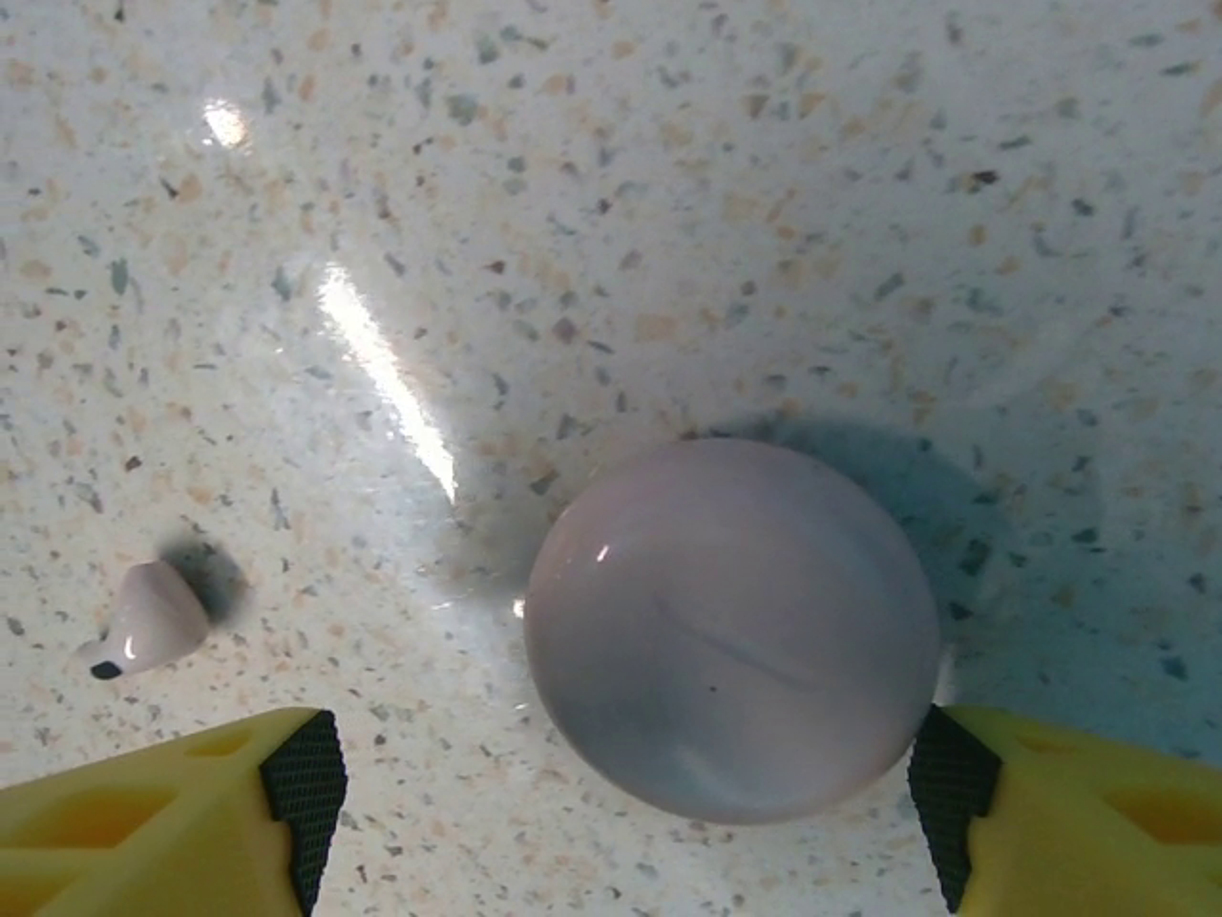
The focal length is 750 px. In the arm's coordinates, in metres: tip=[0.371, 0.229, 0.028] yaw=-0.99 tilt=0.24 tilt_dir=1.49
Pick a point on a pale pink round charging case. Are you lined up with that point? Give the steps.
Pale pink round charging case: at (736, 627)
Going straight down, the gripper lands at: (625, 744)
Offset right in the picture ≈ 0.013 m
Offset up in the picture ≈ 0.019 m
Picture right, in the arm's axes = (cos(yaw), sin(yaw)) = (cos(-0.99), sin(-0.99)) = (0.549, -0.836)
Picture up, in the arm's axes = (-sin(yaw), cos(yaw)) = (0.836, 0.549)
Move = offset right · picture right + offset up · picture up = 0.013 · (0.549, -0.836) + 0.019 · (0.836, 0.549) = (0.023, 0.000) m
New position = tip + move = (0.371, 0.229) + (0.023, 0.000) = (0.394, 0.229) m
Distance to move = √(0.023² + 0.000²) = 0.023 m
Lined up (within 0.02 m)? 0.023 ≥ 0.02, so no
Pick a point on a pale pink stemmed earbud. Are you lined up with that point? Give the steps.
Pale pink stemmed earbud: at (157, 616)
Going straight down, the gripper lands at: (625, 744)
Offset right in the picture ≈ -0.074 m
Offset up in the picture ≈ 0.006 m
Picture right, in the arm's axes = (cos(yaw), sin(yaw)) = (cos(-0.99), sin(-0.99)) = (0.549, -0.836)
Picture up, in the arm's axes = (-sin(yaw), cos(yaw)) = (0.836, 0.549)
Move = offset right · picture right + offset up · picture up = -0.074 · (0.549, -0.836) + 0.006 · (0.836, 0.549) = (-0.036, 0.065) m
New position = tip + move = (0.371, 0.229) + (-0.036, 0.065) = (0.335, 0.294) m
Distance to move = √((-0.036)² + 0.065²) = 0.074 m
Lined up (within 0.02 m)? 0.074 ≥ 0.02, so no
